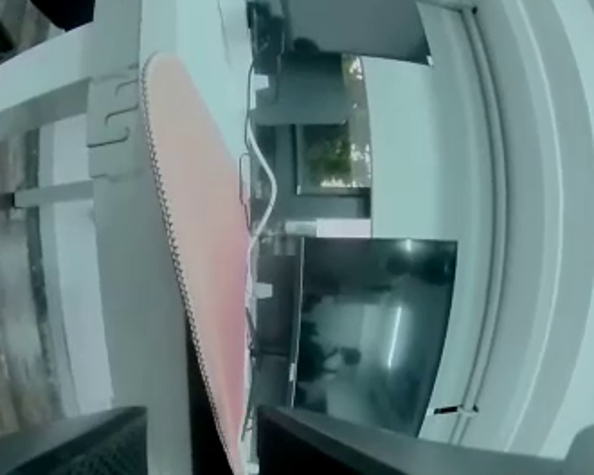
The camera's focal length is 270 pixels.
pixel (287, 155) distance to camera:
1.09 m.
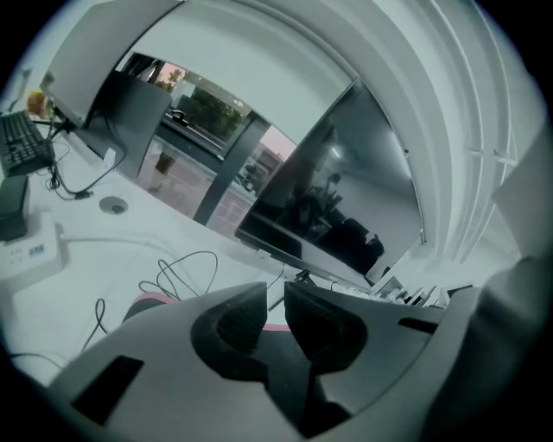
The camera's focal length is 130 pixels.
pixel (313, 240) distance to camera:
0.27 m.
